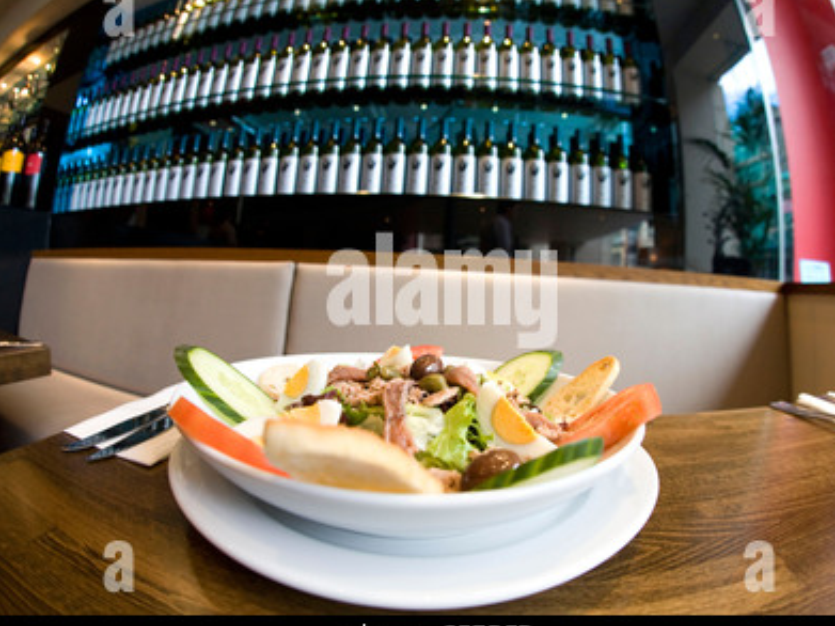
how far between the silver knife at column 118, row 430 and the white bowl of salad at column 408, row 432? around 23.5 cm
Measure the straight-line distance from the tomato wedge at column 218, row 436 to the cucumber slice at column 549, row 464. around 15.2 cm
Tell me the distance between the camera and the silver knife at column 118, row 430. around 37.8 cm
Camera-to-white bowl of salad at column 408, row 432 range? around 30.2 cm
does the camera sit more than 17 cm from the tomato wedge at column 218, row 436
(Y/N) Y
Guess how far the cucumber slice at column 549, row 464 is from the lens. around 22.1 cm
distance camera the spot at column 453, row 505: around 19.3 cm
